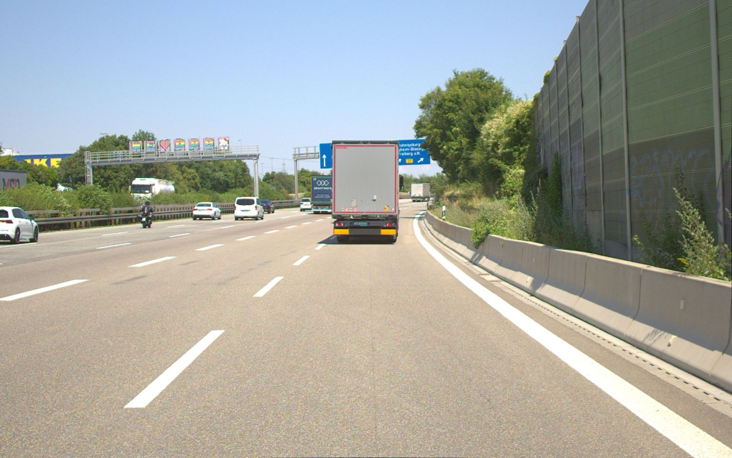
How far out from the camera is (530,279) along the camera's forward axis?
2436 cm

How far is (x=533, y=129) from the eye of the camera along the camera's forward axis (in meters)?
51.4

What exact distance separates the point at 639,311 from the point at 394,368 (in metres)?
4.05

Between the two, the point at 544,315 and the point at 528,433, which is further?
the point at 544,315

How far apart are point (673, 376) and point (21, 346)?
6972 mm

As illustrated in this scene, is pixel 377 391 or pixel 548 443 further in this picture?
pixel 377 391

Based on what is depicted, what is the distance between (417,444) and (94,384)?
3826 millimetres

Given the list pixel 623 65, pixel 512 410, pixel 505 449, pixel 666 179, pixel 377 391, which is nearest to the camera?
pixel 505 449

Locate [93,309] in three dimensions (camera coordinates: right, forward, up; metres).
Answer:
(-3.91, 18.88, -1.22)

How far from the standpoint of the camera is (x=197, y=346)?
46.6ft

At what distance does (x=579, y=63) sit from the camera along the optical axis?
102ft

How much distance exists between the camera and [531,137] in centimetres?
5177

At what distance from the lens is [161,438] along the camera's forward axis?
8.64 meters

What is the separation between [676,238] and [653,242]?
0.29 metres

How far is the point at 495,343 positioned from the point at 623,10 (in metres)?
8.49

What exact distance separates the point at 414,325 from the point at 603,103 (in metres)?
10.1

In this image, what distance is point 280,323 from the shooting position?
16.9 metres

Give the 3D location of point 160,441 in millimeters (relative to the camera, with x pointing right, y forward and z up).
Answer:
(-1317, 8476, -1401)

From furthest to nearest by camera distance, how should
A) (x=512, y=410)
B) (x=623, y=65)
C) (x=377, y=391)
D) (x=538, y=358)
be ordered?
(x=623, y=65) > (x=538, y=358) > (x=377, y=391) > (x=512, y=410)

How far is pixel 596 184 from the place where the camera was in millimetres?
27396

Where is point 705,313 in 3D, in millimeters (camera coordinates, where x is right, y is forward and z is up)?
(3188, 12190, -828)

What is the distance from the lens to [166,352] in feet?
44.8

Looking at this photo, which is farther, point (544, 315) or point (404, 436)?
point (544, 315)
